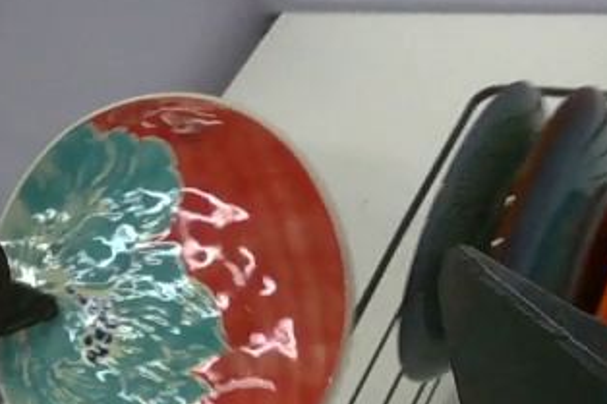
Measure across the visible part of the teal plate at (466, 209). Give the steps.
Physical size ≈ 19.3 cm
Opposite edges: (406, 371), (519, 82)
Size in the image = sqrt((519 - 406)^2 + (371 - 82)^2) = 310 px
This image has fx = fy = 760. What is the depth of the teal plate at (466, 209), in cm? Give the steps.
Distance from the camera = focal length * physical size / size in the image = 760 * 19.3 / 310 = 47.3 cm
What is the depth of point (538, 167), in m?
0.404
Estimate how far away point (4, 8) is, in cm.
83.9
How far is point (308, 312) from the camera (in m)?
0.378
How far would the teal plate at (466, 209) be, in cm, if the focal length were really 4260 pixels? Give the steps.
Distance from the camera = focal length * physical size / size in the image = 4260 * 19.3 / 310 = 265.2 cm
